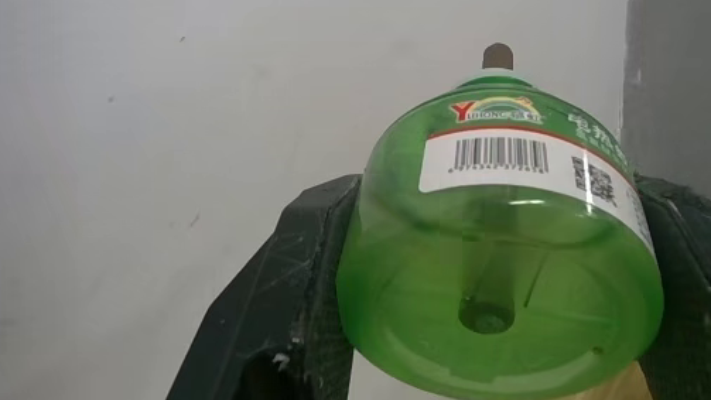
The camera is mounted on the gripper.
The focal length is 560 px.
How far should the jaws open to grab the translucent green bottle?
4.6 cm
